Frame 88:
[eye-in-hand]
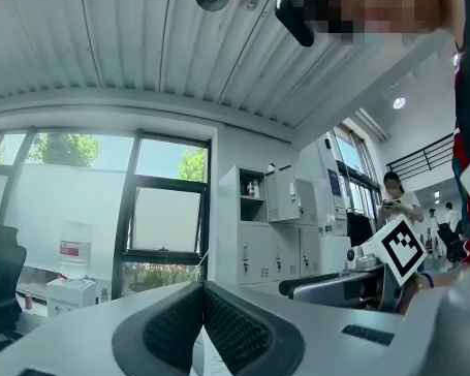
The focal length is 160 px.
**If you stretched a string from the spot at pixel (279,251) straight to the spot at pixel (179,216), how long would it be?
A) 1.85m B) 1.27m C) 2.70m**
B

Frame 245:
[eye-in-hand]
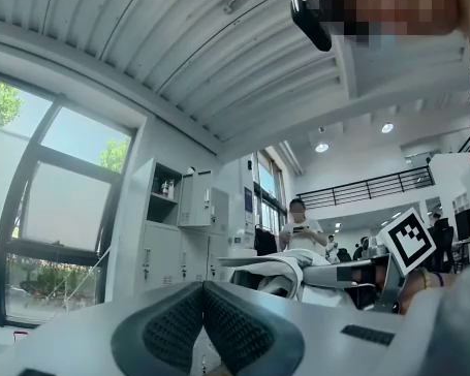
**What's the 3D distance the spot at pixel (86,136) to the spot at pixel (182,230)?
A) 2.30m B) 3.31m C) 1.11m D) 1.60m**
D

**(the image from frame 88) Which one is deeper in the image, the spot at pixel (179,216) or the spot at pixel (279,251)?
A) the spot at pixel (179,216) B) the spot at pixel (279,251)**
A

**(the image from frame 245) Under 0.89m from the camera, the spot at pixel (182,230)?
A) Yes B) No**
B

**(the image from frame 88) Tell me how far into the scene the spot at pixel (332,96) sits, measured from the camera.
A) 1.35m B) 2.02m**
B

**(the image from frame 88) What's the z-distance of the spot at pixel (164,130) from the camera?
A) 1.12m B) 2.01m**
B

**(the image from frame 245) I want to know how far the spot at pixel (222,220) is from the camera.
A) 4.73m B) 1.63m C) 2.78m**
B

